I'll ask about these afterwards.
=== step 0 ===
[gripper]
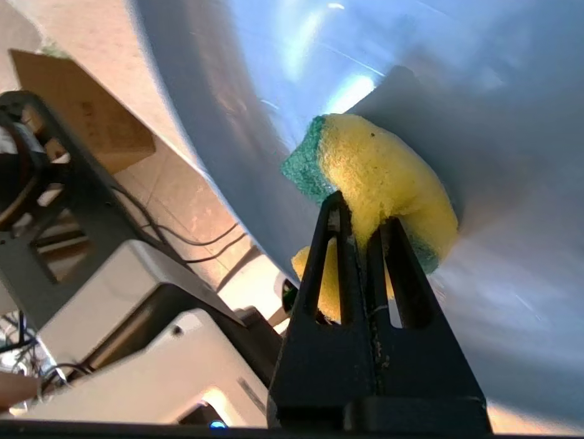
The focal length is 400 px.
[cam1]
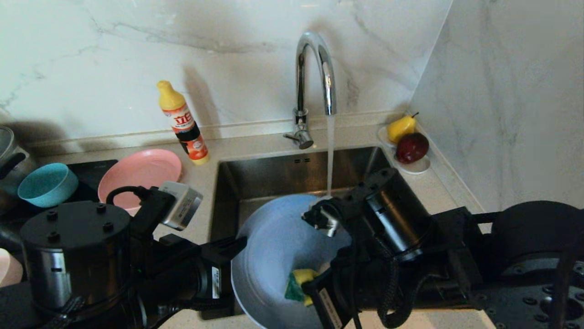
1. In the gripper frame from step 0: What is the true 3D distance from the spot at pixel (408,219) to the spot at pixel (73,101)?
146.9 cm
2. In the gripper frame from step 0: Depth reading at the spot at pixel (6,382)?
159.6 cm
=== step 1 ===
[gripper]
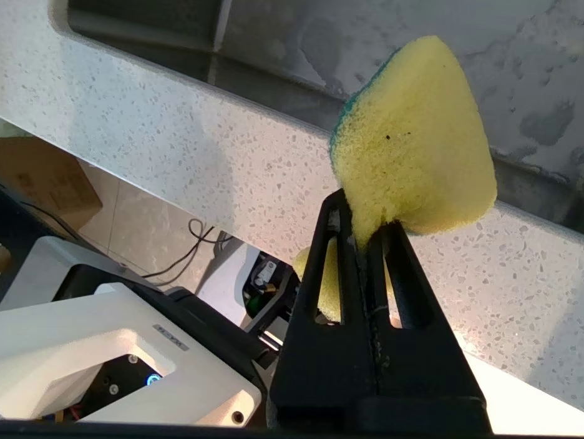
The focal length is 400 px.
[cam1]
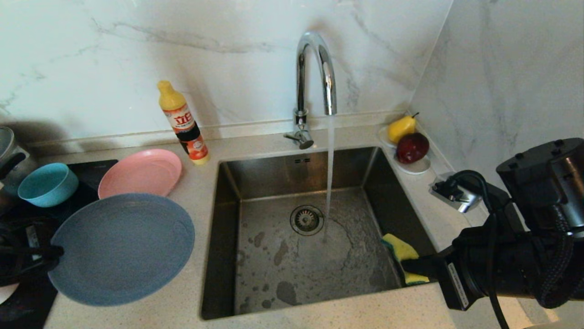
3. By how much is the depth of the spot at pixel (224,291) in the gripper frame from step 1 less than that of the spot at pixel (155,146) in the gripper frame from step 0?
46.7 cm
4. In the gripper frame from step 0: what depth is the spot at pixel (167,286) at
36.7 cm
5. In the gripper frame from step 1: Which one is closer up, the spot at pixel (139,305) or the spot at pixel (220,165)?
the spot at pixel (220,165)
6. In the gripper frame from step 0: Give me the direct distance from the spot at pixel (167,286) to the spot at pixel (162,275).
1.1 cm
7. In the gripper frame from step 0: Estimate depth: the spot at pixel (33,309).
40.3 cm
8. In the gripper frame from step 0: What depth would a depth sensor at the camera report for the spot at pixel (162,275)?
36.9 cm
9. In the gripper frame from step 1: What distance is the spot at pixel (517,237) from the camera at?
23.8 cm
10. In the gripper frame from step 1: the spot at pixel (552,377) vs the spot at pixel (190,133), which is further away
the spot at pixel (190,133)
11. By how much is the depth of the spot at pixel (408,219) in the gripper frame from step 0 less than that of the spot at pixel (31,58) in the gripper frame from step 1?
25.1 cm
